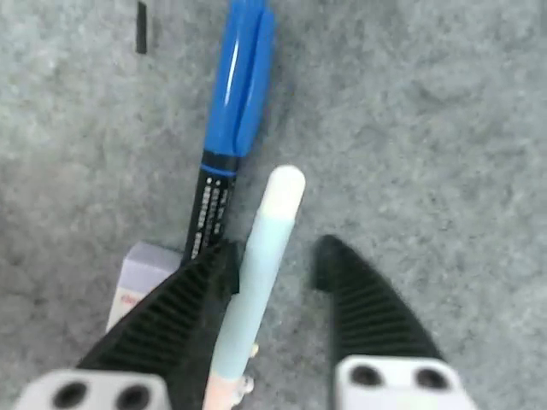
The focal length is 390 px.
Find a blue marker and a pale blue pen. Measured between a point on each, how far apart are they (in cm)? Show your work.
Blue marker: pixel (242, 85), depth ≈ 10.0 cm
Pale blue pen: pixel (266, 256), depth ≈ 11.9 cm
Gap across the image ≈ 4.7 cm
Depth gap = 11.9 - 10.0 = 1.9 cm
Straight-line distance = √(gap across the image² + depth gap²) = √(4.7² + 1.9²) = 5.1 cm
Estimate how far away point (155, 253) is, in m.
0.116
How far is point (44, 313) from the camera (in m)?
0.125
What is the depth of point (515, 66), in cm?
10.8
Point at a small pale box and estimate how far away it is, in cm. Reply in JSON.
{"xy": [135, 278], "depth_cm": 11.0}
